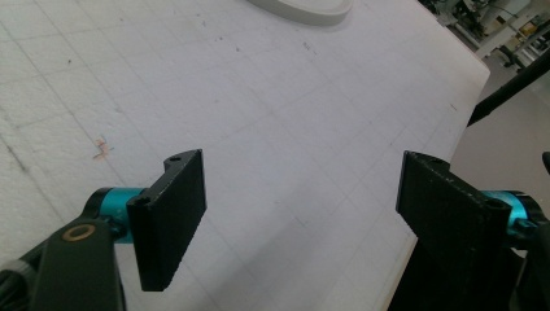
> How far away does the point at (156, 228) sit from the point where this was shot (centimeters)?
6.6
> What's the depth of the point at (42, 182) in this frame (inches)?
4.3
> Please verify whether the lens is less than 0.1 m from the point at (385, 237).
No
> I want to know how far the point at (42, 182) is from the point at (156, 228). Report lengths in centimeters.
7.7
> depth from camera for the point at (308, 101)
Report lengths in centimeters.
21.0
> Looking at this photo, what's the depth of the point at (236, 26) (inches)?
8.6
